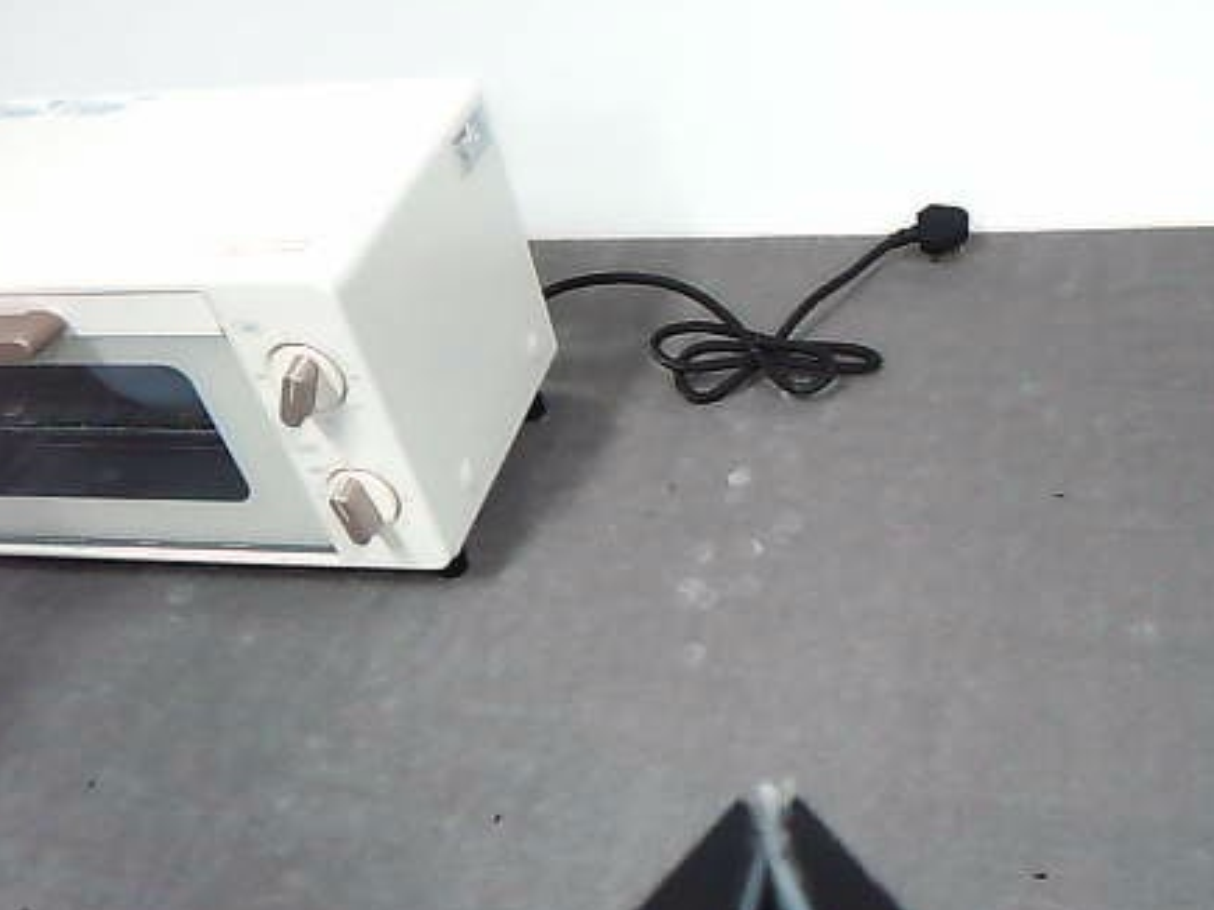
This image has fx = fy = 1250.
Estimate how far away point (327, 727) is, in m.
0.632
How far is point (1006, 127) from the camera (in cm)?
84.0
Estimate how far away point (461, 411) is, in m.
0.670
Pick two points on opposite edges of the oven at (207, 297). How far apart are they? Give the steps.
True span ≈ 25.6 cm
Endpoints: (207, 93), (207, 562)
Apparent span = 562 - 93 = 469 px
